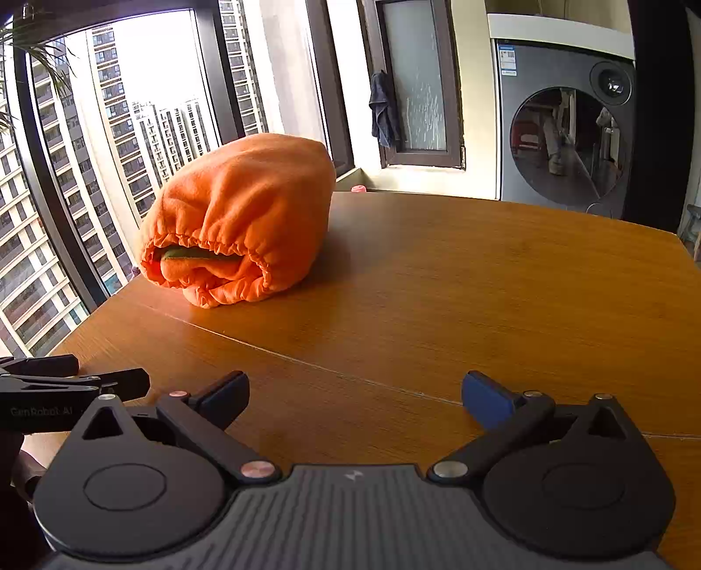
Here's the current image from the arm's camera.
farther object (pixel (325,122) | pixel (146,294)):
pixel (325,122)
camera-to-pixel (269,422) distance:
16.4 cm
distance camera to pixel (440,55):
123.4 cm
